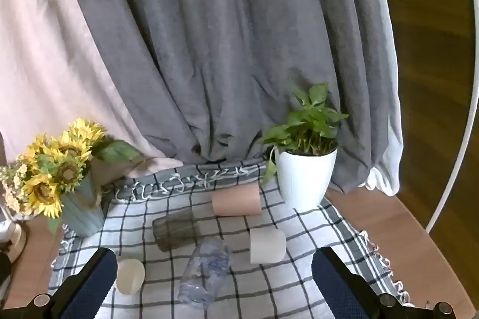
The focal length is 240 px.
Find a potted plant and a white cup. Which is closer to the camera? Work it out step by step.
Potted plant: pixel (306, 145), depth ≈ 49.5 cm
White cup: pixel (267, 242), depth ≈ 40.7 cm
Compare the depths: 40.7 < 49.5
Closer: white cup
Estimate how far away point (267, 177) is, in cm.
48.3
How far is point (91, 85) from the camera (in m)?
0.50
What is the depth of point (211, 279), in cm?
36.1
